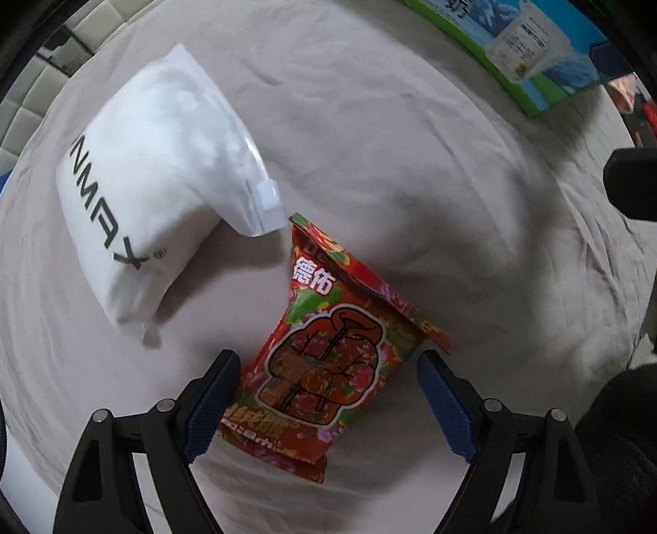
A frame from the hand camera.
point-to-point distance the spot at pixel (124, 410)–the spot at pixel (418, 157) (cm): 25
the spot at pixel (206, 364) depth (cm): 12
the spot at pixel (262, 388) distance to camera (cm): 11
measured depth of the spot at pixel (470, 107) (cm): 12
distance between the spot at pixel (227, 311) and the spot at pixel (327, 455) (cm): 10
